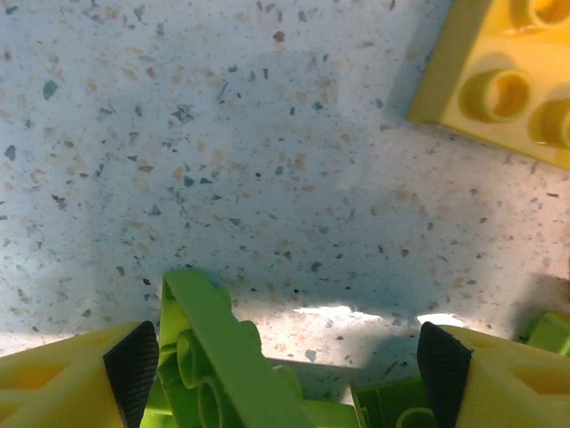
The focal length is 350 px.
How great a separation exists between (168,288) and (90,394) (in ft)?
0.099

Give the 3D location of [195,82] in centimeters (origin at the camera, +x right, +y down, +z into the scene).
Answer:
(-2.1, -3.0, 8.1)

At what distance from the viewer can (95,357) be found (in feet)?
0.228

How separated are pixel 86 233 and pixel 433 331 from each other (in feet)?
0.299

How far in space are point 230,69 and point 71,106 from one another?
1.51 inches

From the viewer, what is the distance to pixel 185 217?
0.295 feet

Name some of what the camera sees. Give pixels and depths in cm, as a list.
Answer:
- tilted green brick (211, 344): 7.4 cm

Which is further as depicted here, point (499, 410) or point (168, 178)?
point (168, 178)

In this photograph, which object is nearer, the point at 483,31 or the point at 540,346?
the point at 483,31

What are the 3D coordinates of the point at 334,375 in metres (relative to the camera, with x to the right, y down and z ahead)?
(0.015, 0.049, 0.106)

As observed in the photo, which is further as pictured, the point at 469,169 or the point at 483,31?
the point at 469,169

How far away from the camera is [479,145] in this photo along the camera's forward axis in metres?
0.087

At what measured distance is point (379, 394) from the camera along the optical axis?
10.4 cm

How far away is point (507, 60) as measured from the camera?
6.4cm

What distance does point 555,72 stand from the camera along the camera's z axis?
65 millimetres

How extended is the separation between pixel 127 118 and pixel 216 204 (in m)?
0.029

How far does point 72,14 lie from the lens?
0.076 metres

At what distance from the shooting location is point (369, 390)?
4.17 inches
